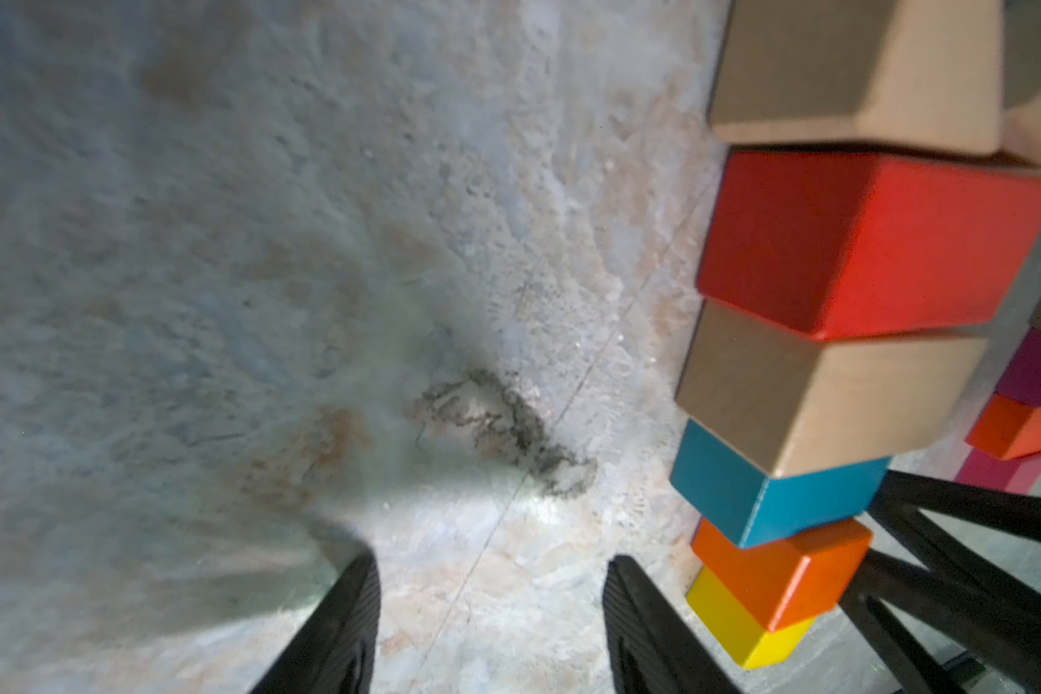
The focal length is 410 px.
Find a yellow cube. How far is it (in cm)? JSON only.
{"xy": [755, 647], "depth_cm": 12.7}
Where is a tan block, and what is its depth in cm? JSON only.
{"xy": [812, 407], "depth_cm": 8.1}
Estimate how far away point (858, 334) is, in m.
0.077
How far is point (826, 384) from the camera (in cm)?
7.9
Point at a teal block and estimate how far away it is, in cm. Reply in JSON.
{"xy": [759, 509], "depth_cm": 9.8}
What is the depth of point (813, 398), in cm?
8.0
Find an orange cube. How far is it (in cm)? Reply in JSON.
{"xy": [787, 577], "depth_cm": 10.9}
